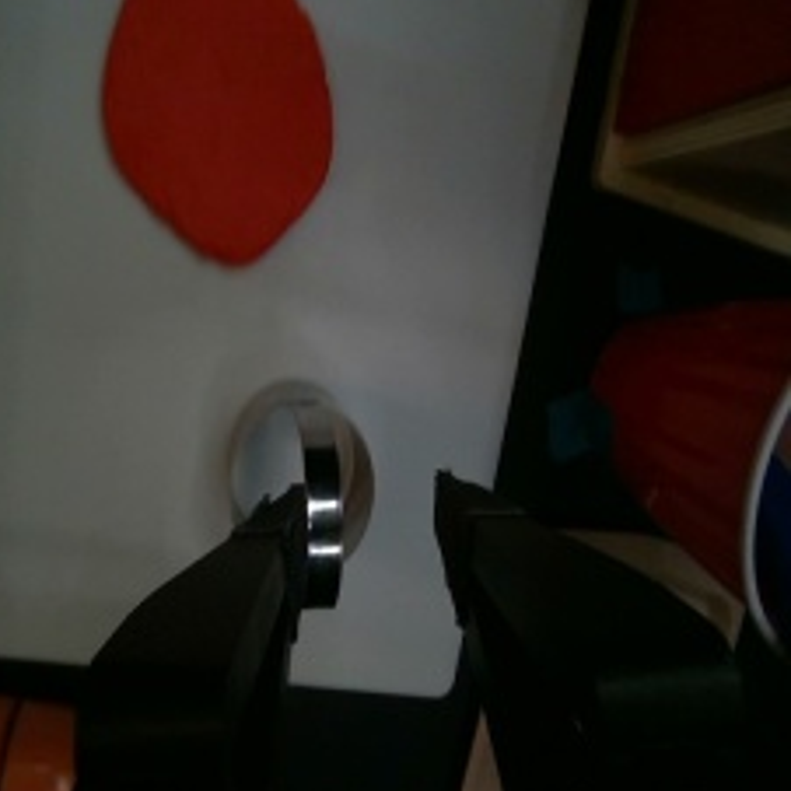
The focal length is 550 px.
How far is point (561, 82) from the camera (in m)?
0.254
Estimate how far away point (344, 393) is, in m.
0.252
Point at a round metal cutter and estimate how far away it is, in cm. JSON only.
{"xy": [288, 460], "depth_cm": 25.0}
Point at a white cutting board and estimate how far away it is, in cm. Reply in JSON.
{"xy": [106, 414], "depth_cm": 23.1}
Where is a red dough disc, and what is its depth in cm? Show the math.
Position in the image: (222, 124)
Endpoints: (106, 129), (330, 129)
Apparent size = 330 − 106 = 224 px
Actual size ≈ 9.0 cm
Depth = focal length × actual size ÷ apparent size = 550 × 9.0 ÷ 224 = 22.1 cm
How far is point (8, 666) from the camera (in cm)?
23.5
